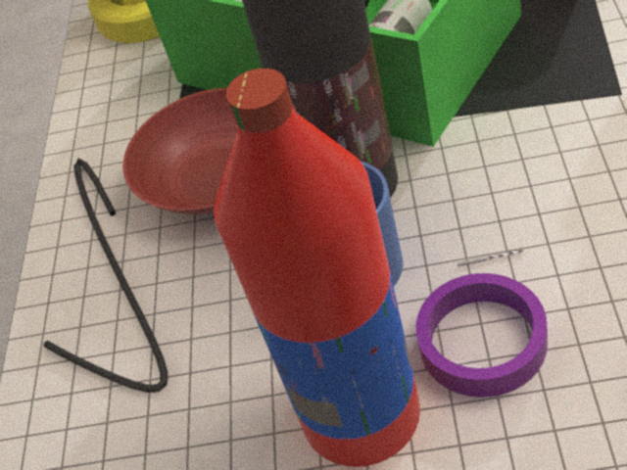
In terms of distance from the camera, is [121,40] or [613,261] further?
[121,40]

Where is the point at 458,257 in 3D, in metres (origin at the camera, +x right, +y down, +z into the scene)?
(0.117, 0.018, 0.766)

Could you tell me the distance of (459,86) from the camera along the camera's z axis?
86.8 centimetres

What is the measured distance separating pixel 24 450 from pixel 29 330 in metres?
0.119

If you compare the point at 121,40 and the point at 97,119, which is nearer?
the point at 97,119

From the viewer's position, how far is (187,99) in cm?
90.9

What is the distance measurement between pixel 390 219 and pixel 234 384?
175 mm

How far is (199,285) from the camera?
80.3 centimetres

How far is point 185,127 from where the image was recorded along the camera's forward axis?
91.3 cm

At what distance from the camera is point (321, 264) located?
49.9cm

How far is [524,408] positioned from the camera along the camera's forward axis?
0.665m

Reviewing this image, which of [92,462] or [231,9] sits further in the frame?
[231,9]

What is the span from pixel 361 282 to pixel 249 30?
41.4 cm

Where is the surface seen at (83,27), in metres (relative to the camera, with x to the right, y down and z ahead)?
(-0.269, -0.242, 1.101)

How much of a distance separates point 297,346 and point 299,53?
0.774ft

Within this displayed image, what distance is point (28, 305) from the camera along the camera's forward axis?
827 millimetres

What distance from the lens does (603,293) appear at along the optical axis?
71.5cm
